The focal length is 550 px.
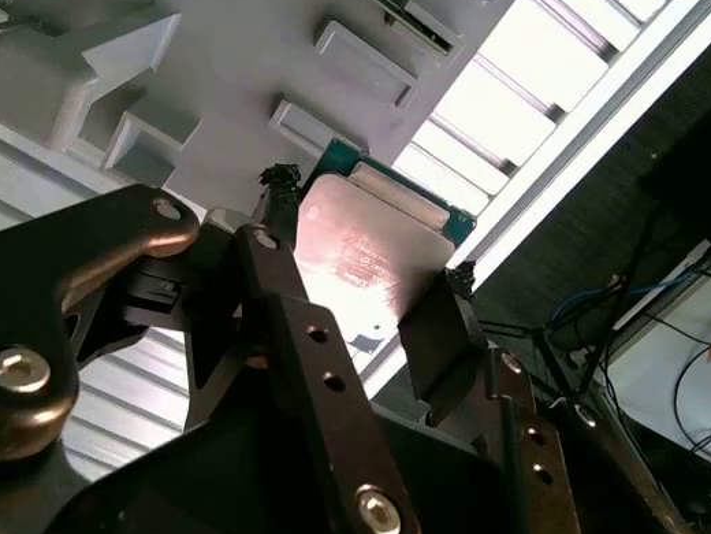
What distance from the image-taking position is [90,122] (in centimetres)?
30.7

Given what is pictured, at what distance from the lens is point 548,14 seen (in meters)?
0.30

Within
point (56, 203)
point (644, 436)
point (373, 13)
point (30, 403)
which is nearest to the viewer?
point (30, 403)

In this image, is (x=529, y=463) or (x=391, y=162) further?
(x=391, y=162)

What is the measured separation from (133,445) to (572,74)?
42.9 centimetres

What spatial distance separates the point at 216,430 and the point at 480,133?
0.955 feet

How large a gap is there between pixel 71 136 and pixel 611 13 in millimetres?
275

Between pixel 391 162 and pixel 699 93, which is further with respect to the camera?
pixel 699 93

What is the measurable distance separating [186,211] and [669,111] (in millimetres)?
1328

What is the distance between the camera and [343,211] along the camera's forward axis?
0.14 m

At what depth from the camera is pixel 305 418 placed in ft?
0.23

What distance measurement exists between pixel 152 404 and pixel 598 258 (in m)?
1.22

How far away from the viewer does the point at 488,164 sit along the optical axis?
0.34 m

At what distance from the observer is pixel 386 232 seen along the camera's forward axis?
0.459ft

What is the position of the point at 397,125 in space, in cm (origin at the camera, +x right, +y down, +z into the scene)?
(2.3, -8.1, 31.5)

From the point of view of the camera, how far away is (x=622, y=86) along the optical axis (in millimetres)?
318

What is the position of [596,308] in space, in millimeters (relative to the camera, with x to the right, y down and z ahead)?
(583, 102, 1345)

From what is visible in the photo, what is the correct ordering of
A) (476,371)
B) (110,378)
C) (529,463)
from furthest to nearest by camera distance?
(110,378) → (476,371) → (529,463)

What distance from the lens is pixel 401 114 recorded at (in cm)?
31.1

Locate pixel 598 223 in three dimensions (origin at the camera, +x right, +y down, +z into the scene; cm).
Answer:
(57.6, -10.2, 132.8)

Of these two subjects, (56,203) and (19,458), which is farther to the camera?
(56,203)

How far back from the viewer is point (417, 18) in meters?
0.27

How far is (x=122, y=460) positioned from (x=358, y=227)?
1.381 feet
